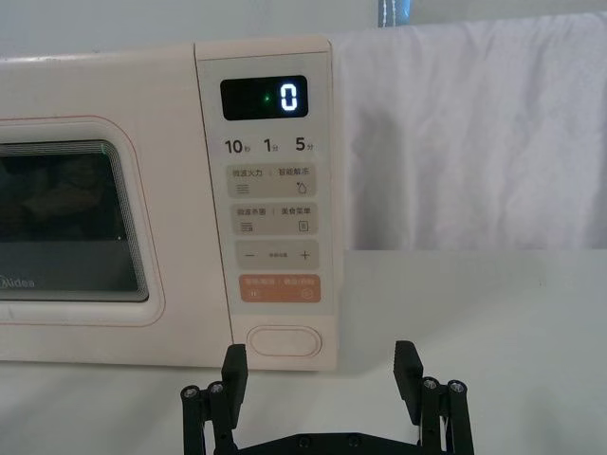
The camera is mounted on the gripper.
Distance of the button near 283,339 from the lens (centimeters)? around 28.7 cm
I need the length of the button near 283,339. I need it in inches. around 2.2 in
